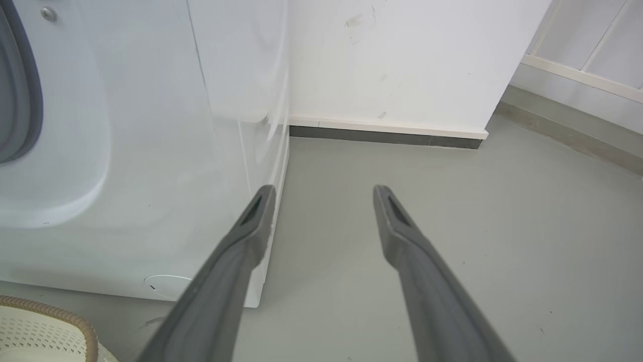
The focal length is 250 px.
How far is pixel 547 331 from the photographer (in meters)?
0.443

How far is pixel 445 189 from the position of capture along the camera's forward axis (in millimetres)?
729

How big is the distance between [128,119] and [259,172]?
0.192m

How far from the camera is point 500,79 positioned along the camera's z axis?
0.738 meters

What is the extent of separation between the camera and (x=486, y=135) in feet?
2.759

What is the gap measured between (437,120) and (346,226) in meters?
0.504

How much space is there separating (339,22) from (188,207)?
63.2 centimetres

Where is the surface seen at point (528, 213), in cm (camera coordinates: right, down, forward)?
(58.6, 9.7, 67.7)

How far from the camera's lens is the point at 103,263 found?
0.336 meters

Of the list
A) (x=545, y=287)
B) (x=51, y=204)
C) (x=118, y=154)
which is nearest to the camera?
(x=118, y=154)

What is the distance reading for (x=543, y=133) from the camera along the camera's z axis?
103.5cm

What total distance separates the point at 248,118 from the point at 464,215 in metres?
0.622

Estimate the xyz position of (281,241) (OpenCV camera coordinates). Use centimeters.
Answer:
(-9.1, 14.3, 56.9)

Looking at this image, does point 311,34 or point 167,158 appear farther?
point 311,34

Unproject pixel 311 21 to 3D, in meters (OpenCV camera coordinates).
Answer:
(-0.023, -0.422, 0.655)

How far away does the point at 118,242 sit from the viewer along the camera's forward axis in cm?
29.6

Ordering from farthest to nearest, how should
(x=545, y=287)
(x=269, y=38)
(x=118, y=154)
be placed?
(x=545, y=287) → (x=269, y=38) → (x=118, y=154)

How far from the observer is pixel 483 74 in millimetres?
727

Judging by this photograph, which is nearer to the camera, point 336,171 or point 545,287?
point 545,287

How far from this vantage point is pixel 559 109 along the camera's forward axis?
1.082 meters

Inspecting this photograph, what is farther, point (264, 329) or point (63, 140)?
point (264, 329)

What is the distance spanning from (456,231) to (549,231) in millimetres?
269

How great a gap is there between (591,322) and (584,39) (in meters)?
1.168
